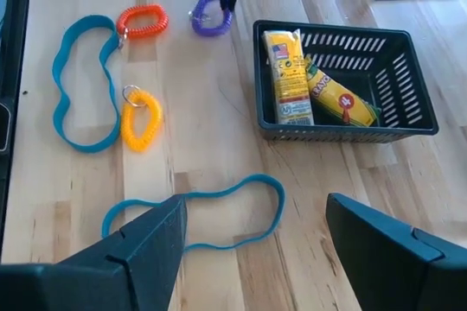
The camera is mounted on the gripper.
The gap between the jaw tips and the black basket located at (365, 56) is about 10.0 in.
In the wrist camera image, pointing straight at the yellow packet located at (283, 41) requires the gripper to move up.
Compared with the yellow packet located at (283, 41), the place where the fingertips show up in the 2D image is lower.
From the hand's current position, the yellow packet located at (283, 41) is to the right.
